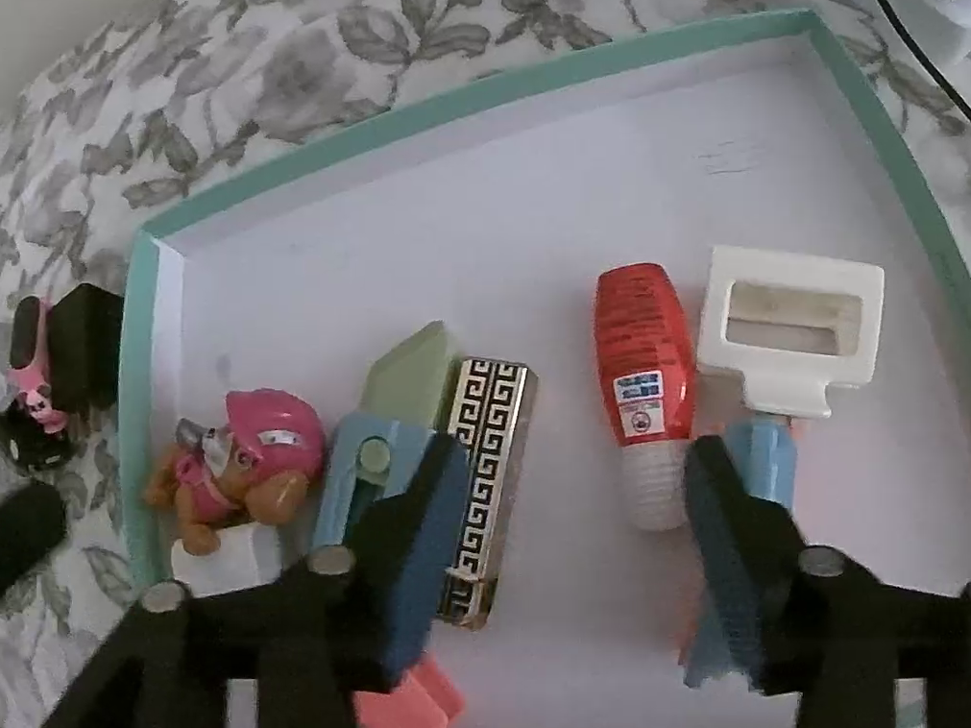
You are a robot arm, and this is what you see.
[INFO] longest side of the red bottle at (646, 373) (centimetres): 7.6
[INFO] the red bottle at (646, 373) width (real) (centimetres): 2.5
